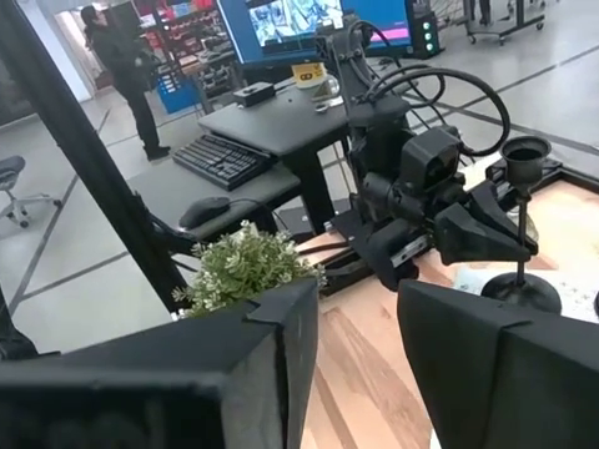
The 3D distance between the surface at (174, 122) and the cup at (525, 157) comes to 4.6 m.
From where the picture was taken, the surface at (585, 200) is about 0.7 m away.
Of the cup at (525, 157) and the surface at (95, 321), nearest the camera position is the cup at (525, 157).
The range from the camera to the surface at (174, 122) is 4.6 m.
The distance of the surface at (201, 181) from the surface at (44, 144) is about 5.0 m.
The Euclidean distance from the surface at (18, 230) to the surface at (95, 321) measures 2.5 m.
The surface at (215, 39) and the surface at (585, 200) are 4.0 m apart.
